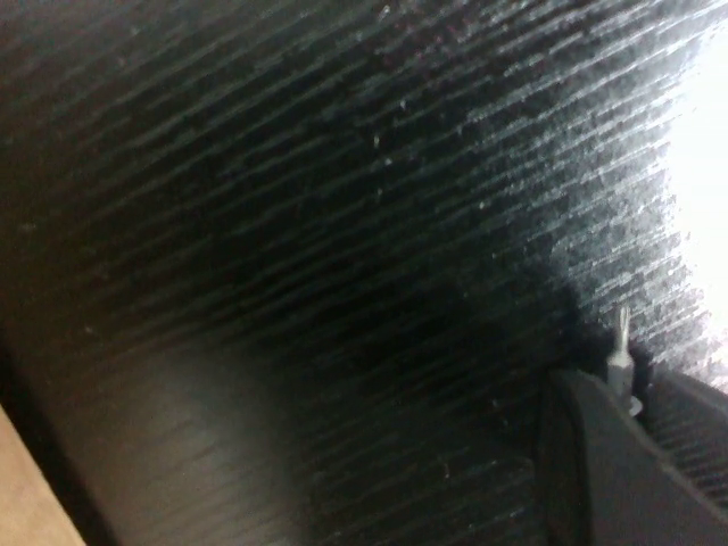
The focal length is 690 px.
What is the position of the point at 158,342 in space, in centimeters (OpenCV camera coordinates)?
(-3.6, 1.0, 12.5)

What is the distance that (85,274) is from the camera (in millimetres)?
120

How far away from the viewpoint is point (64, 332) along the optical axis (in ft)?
0.402

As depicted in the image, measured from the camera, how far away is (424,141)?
11.6cm

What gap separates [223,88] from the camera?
0.111 metres

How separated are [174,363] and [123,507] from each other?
0.032 m

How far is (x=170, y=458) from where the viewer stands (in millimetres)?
132

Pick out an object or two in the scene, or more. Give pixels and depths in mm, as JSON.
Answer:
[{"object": "tabletop", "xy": [342, 228], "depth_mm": 120}]

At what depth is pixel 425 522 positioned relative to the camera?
140 millimetres

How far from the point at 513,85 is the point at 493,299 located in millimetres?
37

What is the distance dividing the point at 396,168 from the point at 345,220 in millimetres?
12

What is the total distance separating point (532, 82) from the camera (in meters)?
0.114

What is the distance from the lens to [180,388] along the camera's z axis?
0.128 m

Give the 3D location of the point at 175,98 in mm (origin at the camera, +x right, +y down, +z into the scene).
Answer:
(-30, -31, 111)

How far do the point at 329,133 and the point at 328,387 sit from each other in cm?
4.7
